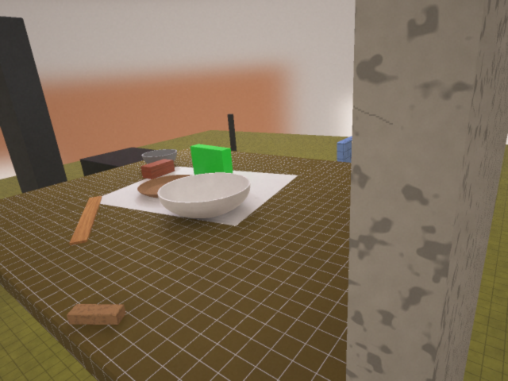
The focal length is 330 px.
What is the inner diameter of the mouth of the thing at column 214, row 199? about 15.2 cm
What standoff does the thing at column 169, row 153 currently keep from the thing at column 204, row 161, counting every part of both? about 13.1 cm
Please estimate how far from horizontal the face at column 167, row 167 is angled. about 89 deg
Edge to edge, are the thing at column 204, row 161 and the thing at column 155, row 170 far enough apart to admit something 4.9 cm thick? yes
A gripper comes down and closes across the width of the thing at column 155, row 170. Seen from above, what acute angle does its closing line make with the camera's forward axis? about 57 deg
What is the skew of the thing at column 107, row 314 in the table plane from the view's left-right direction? about 6 deg
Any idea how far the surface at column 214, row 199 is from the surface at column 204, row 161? about 26.3 cm
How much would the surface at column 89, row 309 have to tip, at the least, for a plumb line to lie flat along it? about 90 deg
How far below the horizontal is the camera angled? about 19 deg
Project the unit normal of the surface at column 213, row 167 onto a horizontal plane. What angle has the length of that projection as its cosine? about 0 deg
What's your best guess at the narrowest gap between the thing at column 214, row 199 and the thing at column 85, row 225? about 11.7 cm
